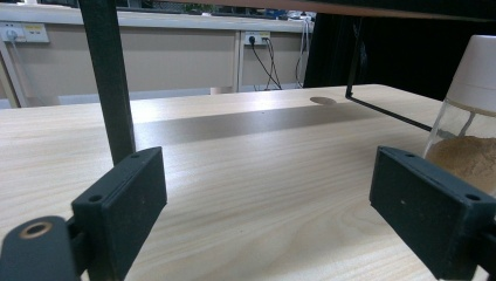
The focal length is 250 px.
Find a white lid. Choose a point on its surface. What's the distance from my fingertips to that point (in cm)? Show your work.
Where the fingertips would meet: at (270, 155), depth ≈ 11.2 cm
White lid: at (473, 88), depth ≈ 15.2 cm
Forward = object depth - fingertip depth = 15.2 - 11.2 = 4.0 cm
Right of the fingertips ≈ 12.6 cm
Down from the fingertips ≈ -3.8 cm
Straight-line distance = sqrt(forward^2 + right^2 + down^2) = sqrt(4.0^2 + 12.6^2 + (-3.8)^2) = 13.8 cm
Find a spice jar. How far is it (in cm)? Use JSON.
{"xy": [469, 120], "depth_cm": 15.6}
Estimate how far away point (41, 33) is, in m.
1.035
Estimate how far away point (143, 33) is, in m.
1.183
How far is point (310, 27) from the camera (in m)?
1.514
